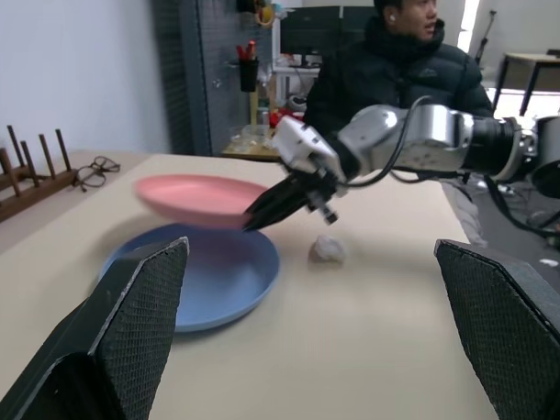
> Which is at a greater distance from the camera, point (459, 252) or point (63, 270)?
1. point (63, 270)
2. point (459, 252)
1
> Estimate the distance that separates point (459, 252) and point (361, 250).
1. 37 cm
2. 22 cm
1
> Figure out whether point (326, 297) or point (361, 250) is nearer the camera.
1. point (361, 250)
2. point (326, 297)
2
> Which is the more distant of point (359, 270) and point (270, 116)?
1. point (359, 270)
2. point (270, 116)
2
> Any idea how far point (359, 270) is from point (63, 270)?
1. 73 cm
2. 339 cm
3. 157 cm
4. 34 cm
4
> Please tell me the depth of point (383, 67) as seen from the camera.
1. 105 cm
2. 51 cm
1
